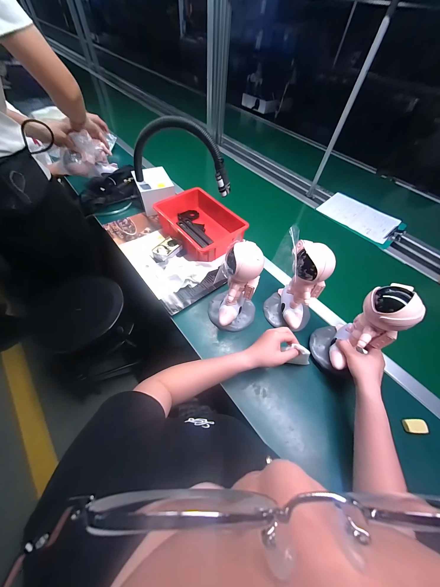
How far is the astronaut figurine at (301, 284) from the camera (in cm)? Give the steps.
Endpoints: (320, 242), (277, 326)
Physical span ≈ 23.7 cm
Apparent span = √((320 - 277)² + (326 - 242)²) = 94 px
Focal length ≈ 200 px
Distance = focal length × physical span / apparent span = 200 × 23.7 / 94 = 50.4 cm
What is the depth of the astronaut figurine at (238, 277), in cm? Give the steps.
Endpoints: (249, 240), (227, 331)
Physical span ≈ 22.5 cm
Apparent span = √((249 - 227)² + (331 - 240)²) = 94 px
Distance = focal length × physical span / apparent span = 200 × 22.5 / 94 = 47.9 cm
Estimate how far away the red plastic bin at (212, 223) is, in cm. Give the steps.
Endpoints: (166, 198), (223, 255)
Physical span ≈ 29.4 cm
Apparent span = √((223 - 166)² + (255 - 198)²) = 81 px
Distance = focal length × physical span / apparent span = 200 × 29.4 / 81 = 72.6 cm
